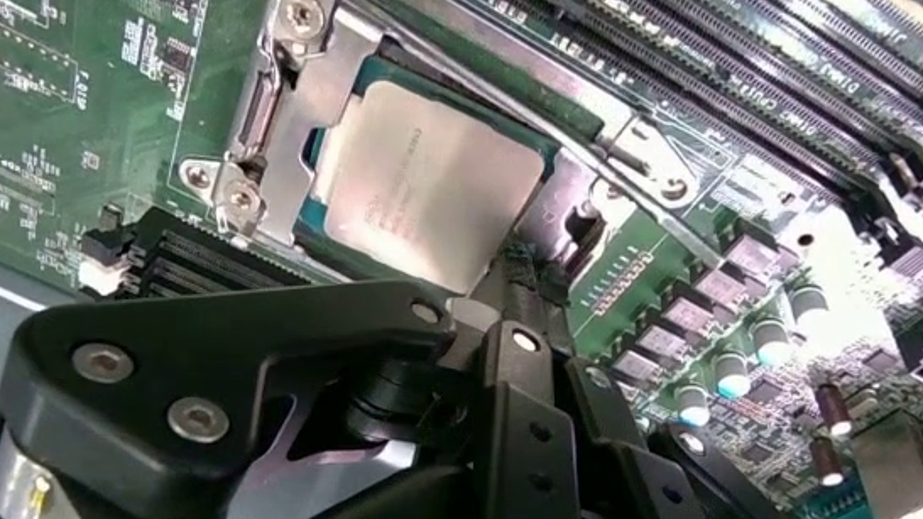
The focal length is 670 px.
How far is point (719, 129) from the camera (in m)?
0.126
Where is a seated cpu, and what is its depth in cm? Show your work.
Position in the image: (425, 186)
Edge pixels: (325, 132), (511, 228)
Span in pixels = sqrt((511 - 325)**2 + (228 - 132)**2) = 209 px
Actual span ~ 4.4 cm
Depth = focal length * actual span / span in pixels = 670 * 4.4 / 209 = 14.1 cm
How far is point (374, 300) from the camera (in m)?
0.107
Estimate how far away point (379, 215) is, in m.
0.149
